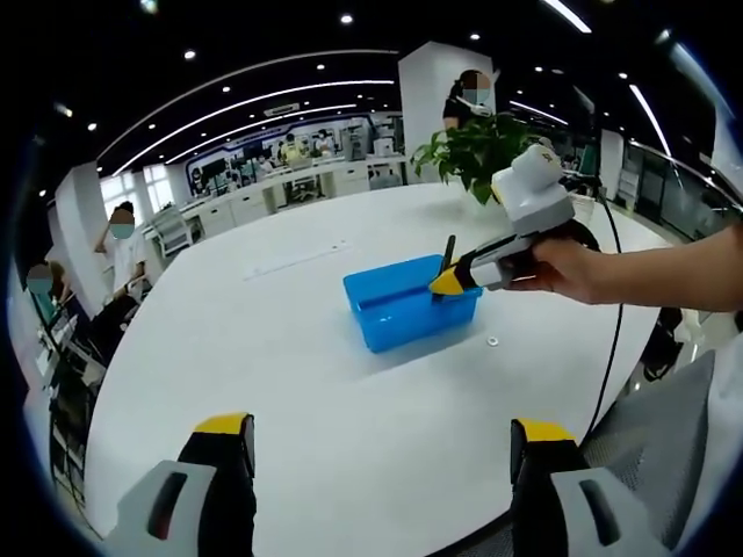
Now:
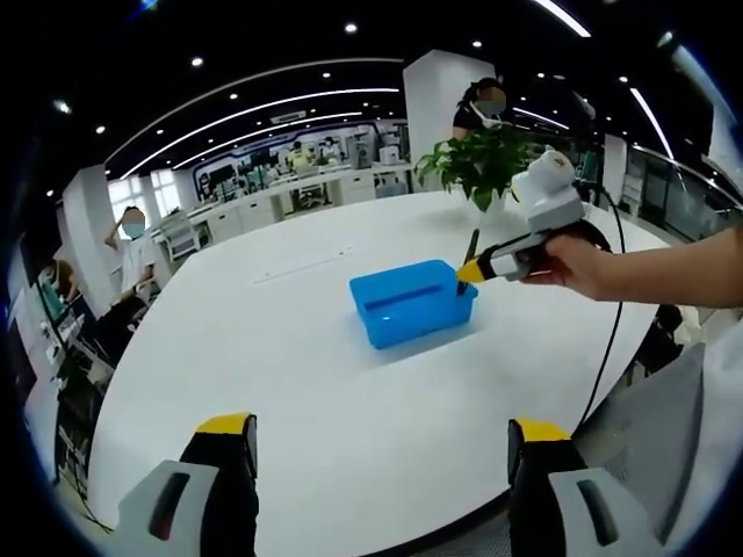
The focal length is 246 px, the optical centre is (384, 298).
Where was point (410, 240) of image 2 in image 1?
[406, 234]
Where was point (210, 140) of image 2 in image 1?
[203, 134]
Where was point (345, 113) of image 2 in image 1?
[339, 105]
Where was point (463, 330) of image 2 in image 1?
[465, 331]
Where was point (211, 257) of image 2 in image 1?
[203, 252]
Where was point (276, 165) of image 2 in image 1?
[270, 158]
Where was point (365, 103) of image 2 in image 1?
[359, 95]
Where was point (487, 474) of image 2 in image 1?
[493, 488]
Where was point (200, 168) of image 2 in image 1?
[192, 163]
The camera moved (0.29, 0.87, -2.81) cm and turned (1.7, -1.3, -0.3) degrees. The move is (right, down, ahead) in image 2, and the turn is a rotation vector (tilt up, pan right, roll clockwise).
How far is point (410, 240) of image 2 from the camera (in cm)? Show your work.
Same point in image 1: (406, 234)
Lens distortion: small
Corrected for the turn = (406, 234) rotated by (-1.7, 1.3, 0.3) degrees = (412, 242)
Shift in x = 412 - 410 = 2 px, too small to triangulate
Depth by eye ~ 63.1 cm
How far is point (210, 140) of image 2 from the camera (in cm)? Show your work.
Same point in image 1: (203, 134)
Lens distortion: too large to triangulate
Depth by eye ~ 318.5 cm
